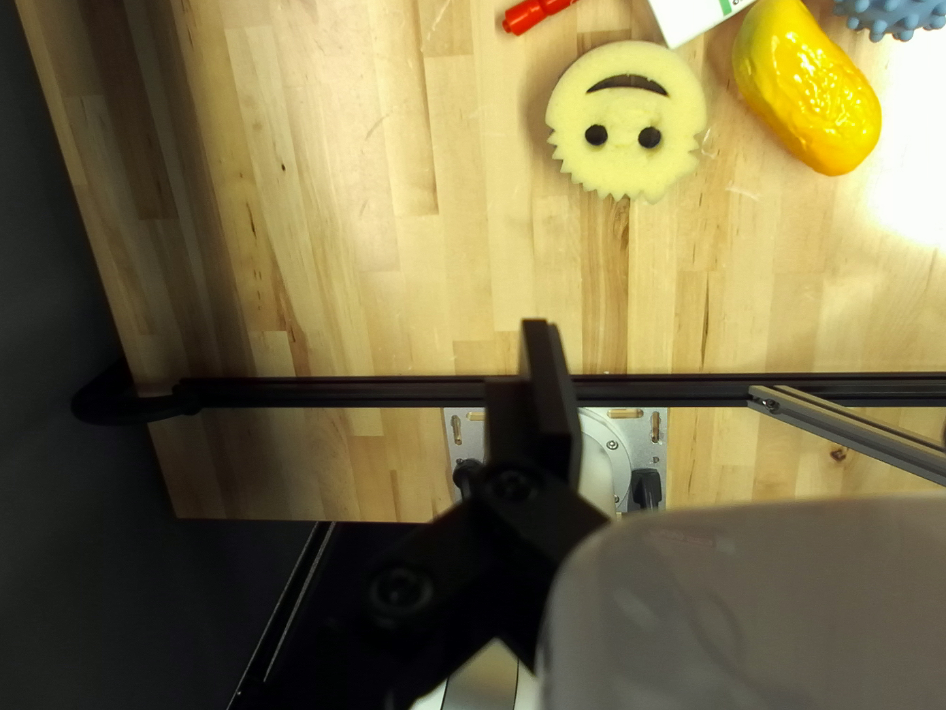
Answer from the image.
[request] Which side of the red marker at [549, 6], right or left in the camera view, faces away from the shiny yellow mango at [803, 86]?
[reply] left
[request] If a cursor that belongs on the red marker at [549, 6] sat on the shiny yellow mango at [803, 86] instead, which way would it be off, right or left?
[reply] right
